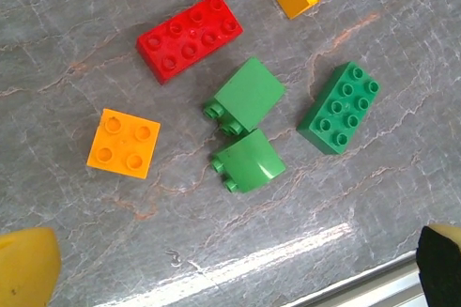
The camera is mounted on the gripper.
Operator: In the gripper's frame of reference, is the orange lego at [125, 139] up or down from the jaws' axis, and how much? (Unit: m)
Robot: Down by 0.030 m.
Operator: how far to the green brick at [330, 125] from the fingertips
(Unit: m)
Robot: 0.177 m.
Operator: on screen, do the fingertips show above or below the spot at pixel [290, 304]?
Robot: Above.
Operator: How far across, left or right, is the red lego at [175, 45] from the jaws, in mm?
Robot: Left by 38 mm.
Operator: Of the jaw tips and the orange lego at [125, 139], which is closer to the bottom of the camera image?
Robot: The jaw tips.
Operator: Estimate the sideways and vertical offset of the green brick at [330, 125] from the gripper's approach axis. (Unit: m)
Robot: Right by 0.065 m, down by 0.050 m.
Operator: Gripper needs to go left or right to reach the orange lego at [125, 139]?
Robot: Left.
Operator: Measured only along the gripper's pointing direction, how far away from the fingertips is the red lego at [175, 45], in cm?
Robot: 15.8 cm.
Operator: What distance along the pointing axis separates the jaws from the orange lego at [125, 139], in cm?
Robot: 10.1 cm.
